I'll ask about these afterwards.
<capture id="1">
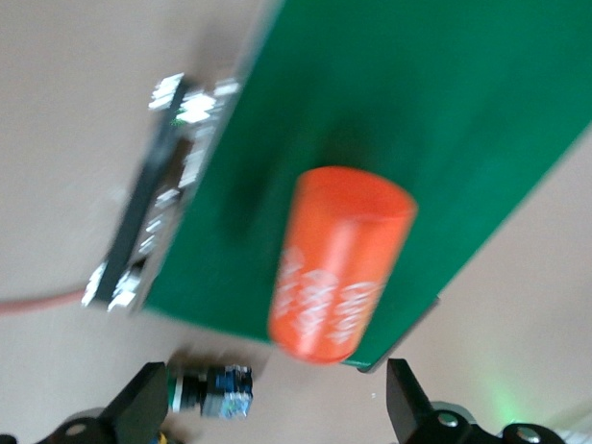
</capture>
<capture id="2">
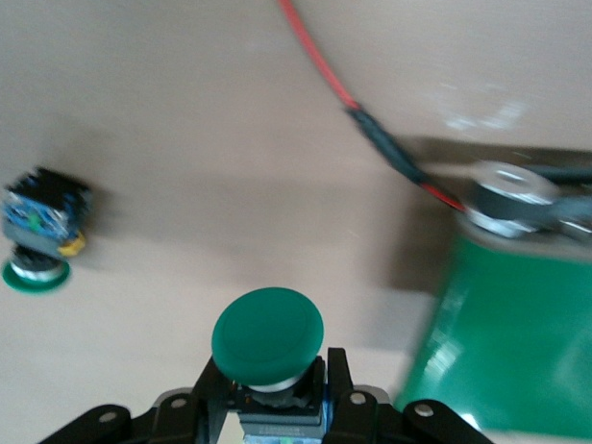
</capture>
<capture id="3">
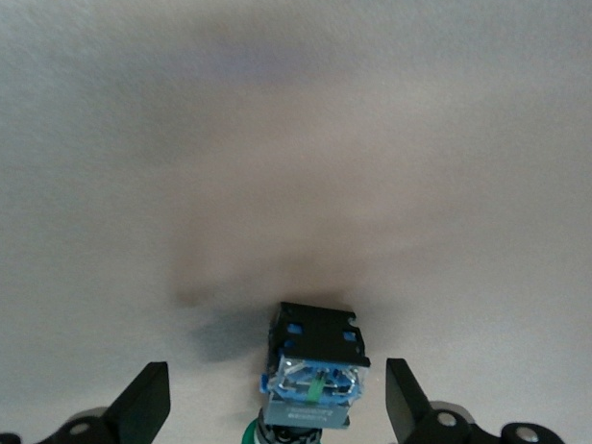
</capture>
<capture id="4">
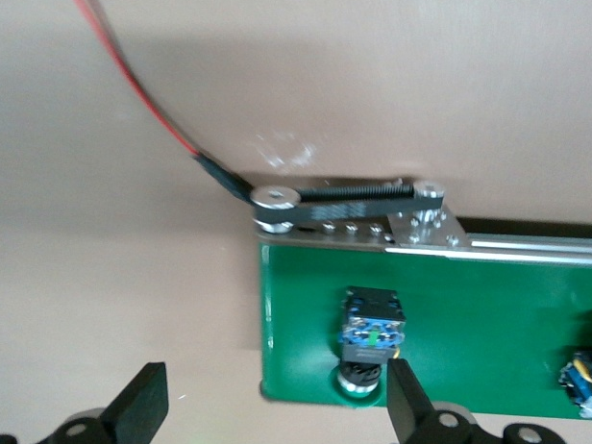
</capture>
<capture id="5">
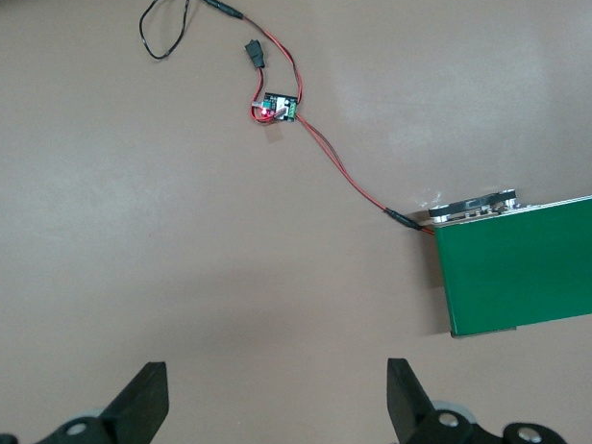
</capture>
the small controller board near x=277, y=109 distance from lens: 54.2 cm
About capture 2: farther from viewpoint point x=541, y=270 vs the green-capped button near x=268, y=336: point x=541, y=270
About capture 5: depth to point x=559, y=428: 55.1 cm
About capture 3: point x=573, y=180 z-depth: 13.1 cm
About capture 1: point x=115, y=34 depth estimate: 19.0 cm
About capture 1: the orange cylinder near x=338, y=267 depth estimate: 14.9 cm
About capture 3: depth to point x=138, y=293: 14.4 cm
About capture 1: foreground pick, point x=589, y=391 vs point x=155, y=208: point x=155, y=208
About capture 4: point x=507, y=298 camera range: 23.5 cm
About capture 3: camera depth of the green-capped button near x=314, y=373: 13.4 cm
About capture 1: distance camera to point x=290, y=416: 38.8 cm
